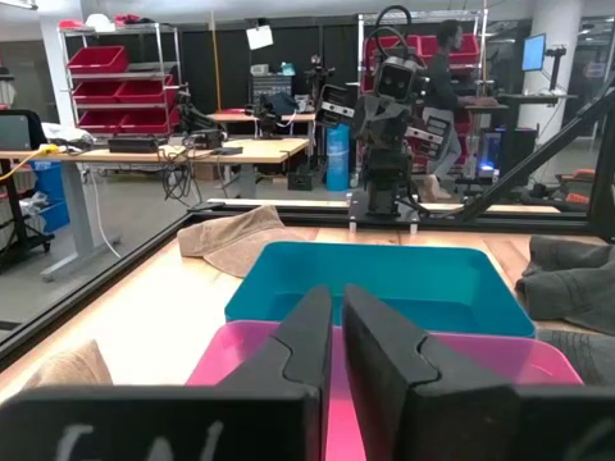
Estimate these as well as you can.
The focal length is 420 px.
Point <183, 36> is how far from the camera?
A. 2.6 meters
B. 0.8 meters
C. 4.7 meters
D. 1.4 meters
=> C
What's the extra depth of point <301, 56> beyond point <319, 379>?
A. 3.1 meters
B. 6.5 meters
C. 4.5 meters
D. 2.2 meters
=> C
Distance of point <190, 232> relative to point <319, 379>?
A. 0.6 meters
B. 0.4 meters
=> A
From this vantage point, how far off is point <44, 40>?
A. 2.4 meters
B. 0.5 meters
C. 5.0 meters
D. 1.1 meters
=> C
